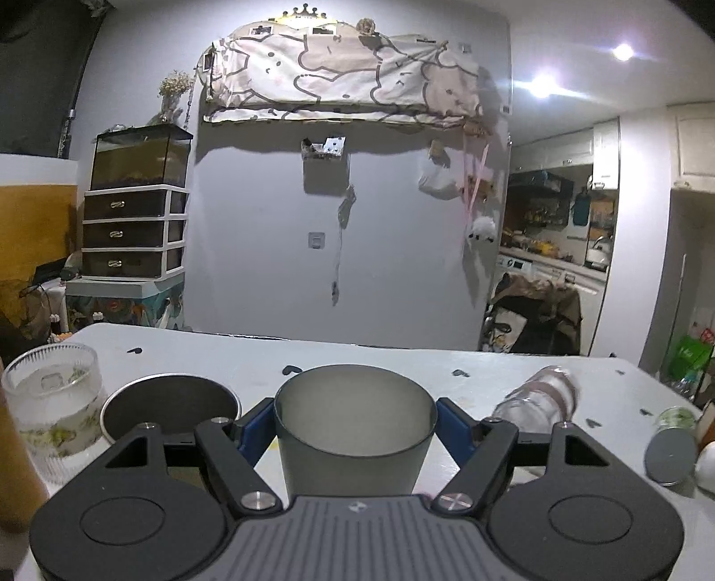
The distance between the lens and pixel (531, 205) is 3.026 m.
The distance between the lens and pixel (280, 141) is 0.968 m.
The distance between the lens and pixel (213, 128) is 0.925 m.
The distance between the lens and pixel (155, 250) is 0.837 m.
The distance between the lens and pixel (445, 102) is 0.928 m.
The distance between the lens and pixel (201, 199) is 1.006 m.
